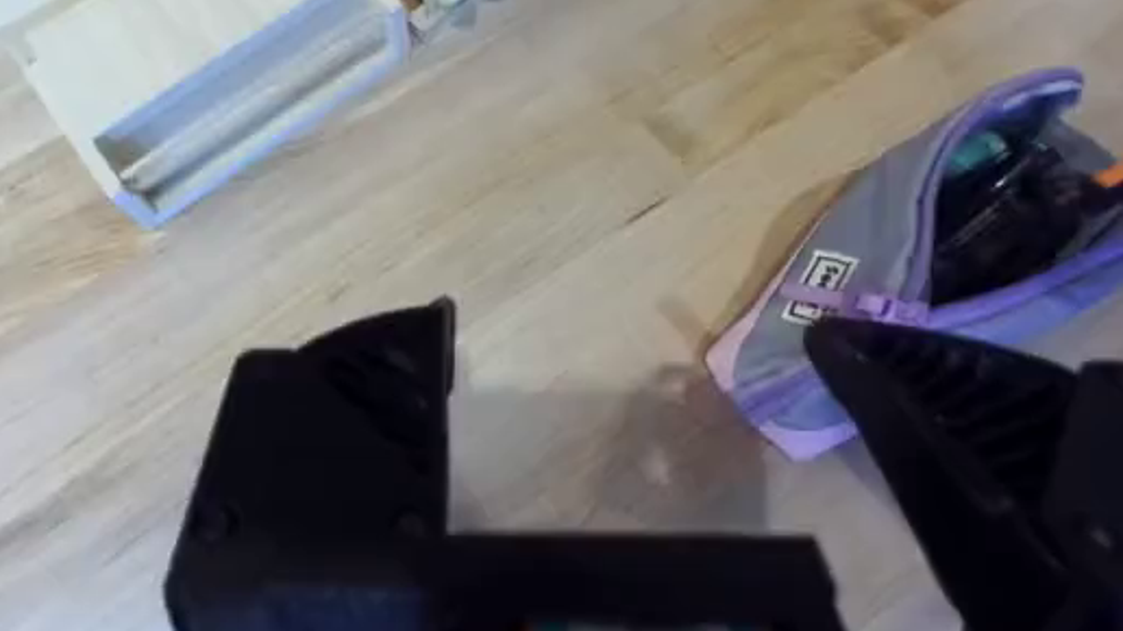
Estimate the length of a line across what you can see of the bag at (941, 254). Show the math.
Real size ≈ 22.4 cm
Edges: (720, 388), (1108, 155)
Size in pixels = √((1108 - 720)² + (388 - 155)²) = 453 px
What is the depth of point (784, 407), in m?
0.364
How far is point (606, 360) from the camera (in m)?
0.420
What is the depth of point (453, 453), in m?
0.409
